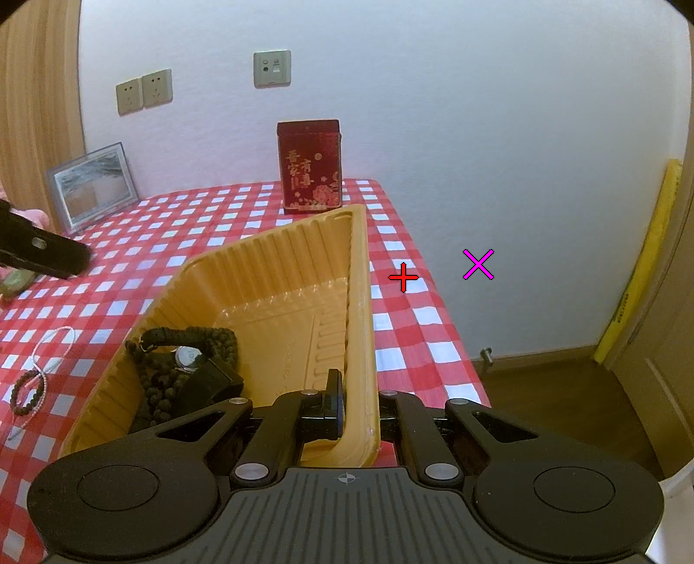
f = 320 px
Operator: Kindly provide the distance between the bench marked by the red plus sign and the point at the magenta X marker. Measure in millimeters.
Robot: Approx. 629 millimetres.
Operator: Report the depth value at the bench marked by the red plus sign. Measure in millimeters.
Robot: Approx. 394 millimetres.
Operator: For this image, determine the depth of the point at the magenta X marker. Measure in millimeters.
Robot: Approx. 924 millimetres.
